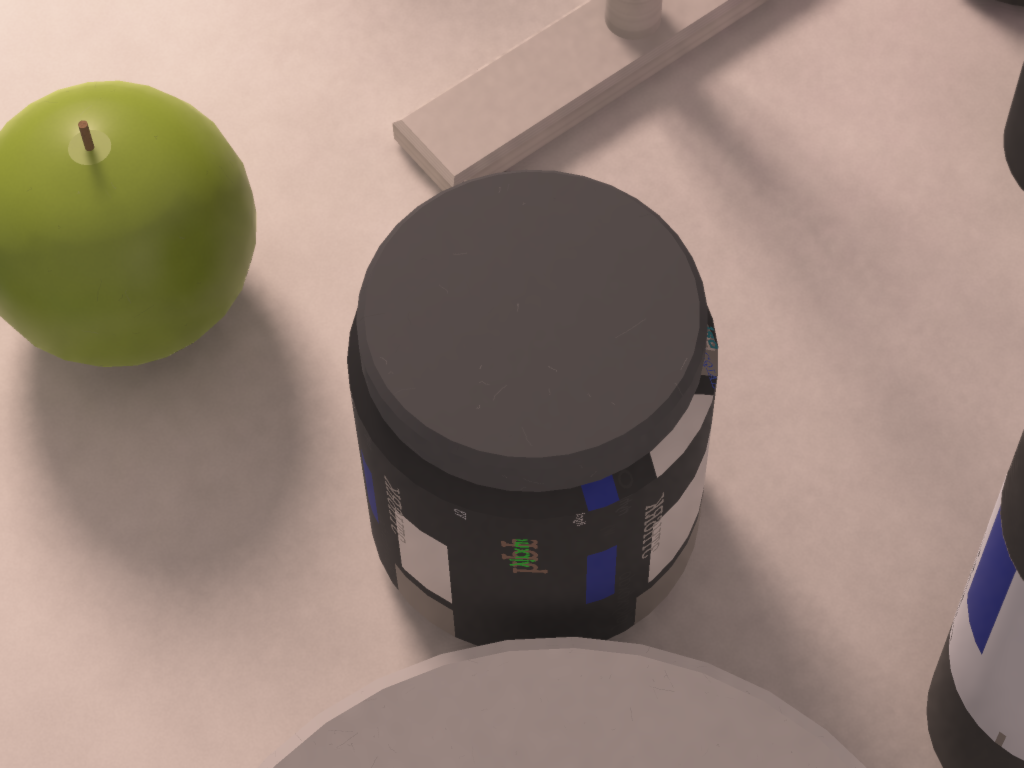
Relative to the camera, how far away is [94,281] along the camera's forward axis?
603 millimetres

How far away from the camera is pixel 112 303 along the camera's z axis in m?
0.607

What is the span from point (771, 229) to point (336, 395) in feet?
0.450

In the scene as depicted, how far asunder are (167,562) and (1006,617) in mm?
234

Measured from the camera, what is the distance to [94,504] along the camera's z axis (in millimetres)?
636

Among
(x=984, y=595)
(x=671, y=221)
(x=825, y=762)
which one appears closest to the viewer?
(x=984, y=595)

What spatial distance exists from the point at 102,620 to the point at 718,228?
8.30 inches

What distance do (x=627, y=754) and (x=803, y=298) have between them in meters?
0.156

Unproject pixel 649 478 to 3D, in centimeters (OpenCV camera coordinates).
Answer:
(3.2, 2.2, 54.1)

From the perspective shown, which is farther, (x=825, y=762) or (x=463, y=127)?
(x=463, y=127)

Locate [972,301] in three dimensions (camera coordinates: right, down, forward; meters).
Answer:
(0.132, -0.024, 0.665)

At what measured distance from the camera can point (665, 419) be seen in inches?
20.89

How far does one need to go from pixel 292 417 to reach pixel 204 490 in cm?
3.3

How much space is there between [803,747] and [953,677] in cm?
4.1

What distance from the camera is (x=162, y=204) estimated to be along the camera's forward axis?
0.605 meters

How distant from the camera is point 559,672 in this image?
0.575 meters

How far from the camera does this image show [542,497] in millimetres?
535

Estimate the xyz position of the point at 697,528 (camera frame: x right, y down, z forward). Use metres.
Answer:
(0.050, 0.039, 0.618)

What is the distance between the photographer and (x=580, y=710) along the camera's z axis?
22.78 inches

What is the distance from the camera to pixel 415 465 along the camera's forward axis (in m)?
0.541

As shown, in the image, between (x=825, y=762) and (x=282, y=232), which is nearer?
(x=825, y=762)

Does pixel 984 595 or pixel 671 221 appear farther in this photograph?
pixel 671 221

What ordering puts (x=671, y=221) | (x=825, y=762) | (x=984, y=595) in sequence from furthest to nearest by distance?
(x=671, y=221) → (x=825, y=762) → (x=984, y=595)
